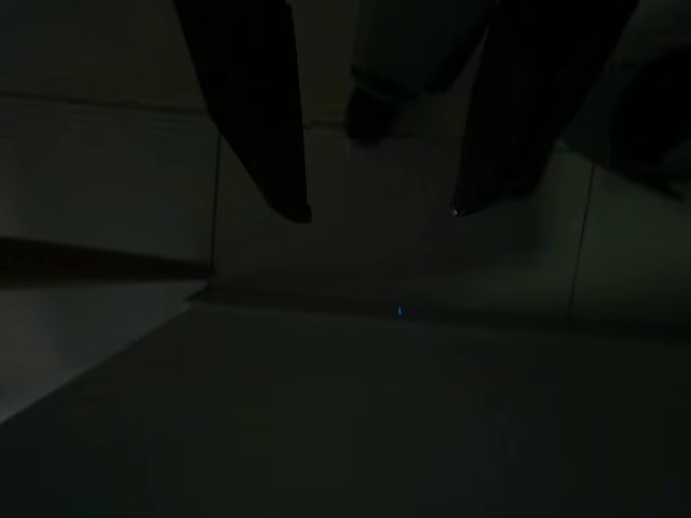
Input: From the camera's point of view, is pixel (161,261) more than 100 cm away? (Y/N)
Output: N
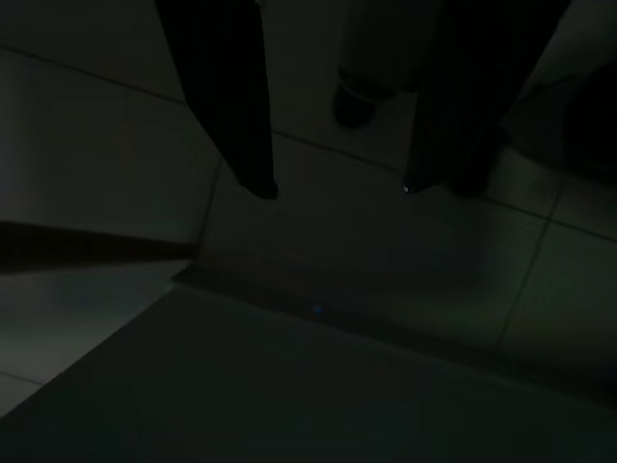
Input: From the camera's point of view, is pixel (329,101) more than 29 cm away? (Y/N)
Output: Y
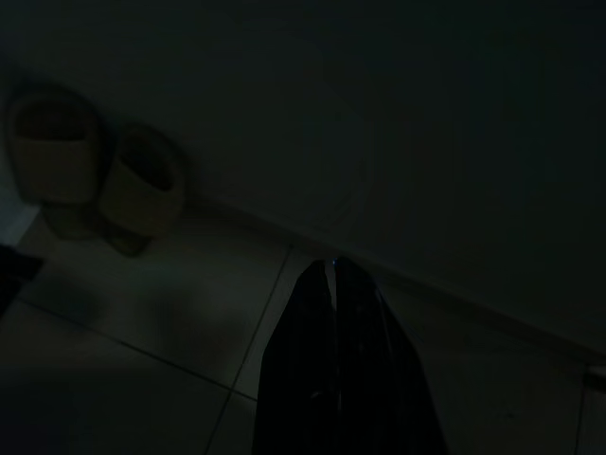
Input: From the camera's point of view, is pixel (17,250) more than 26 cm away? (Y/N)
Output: Y
